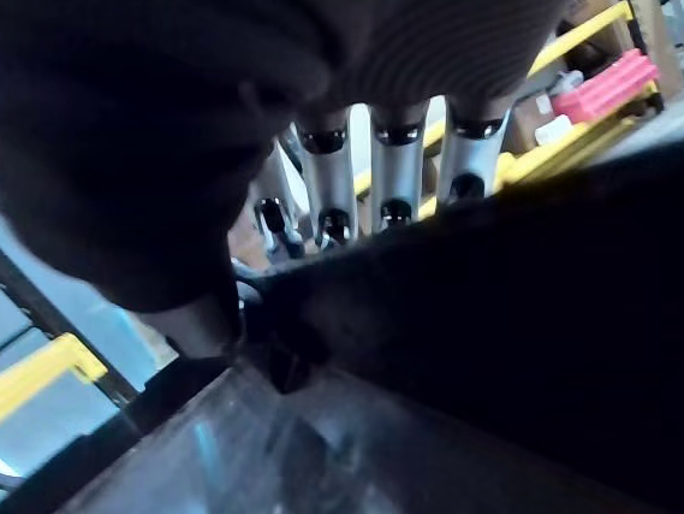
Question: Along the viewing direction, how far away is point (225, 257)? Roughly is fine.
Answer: Approx. 0.08 meters

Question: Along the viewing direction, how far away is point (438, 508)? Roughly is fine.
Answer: Approx. 0.07 meters

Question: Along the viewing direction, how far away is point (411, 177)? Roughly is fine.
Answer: Approx. 0.13 meters

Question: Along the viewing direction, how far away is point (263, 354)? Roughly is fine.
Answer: Approx. 0.12 meters

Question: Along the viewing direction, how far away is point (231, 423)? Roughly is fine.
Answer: Approx. 0.13 meters

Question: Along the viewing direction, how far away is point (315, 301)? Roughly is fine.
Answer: Approx. 0.09 meters

